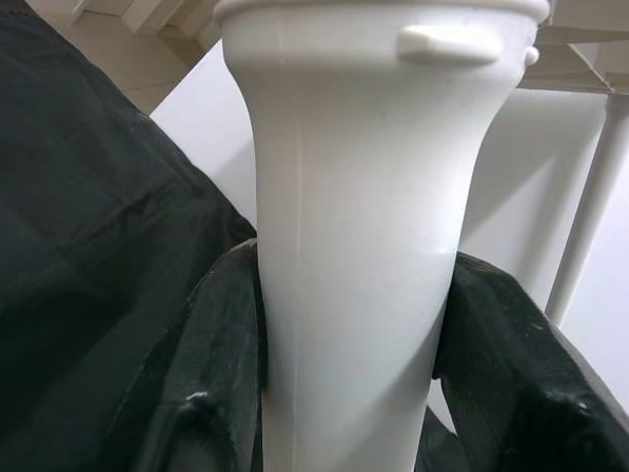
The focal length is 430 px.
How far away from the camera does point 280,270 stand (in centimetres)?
7.2

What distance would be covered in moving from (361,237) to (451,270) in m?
0.020

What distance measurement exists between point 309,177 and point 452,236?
27mm

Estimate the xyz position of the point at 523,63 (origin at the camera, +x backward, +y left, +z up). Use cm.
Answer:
(-6.5, -3.2, 2.6)

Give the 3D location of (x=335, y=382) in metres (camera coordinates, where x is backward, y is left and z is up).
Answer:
(-0.075, -0.004, -0.026)

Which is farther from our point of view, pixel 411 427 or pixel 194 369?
pixel 411 427

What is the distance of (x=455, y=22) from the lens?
5.5cm

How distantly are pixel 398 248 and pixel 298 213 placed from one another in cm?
1.6

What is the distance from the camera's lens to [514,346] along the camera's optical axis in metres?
0.060

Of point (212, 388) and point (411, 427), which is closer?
point (212, 388)

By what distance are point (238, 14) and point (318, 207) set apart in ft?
0.098

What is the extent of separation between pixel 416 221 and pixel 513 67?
27 millimetres

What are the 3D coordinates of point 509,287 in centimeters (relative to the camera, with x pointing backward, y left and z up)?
(-7.2, -3.3, -0.9)

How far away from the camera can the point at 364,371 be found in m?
0.074

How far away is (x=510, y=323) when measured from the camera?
0.064 m

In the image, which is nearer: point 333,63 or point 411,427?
point 333,63

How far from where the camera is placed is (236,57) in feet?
0.209

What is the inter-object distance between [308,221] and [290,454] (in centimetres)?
5.0

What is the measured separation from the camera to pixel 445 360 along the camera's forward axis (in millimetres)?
79

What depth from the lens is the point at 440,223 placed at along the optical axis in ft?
0.224

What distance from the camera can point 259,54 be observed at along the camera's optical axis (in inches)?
2.36
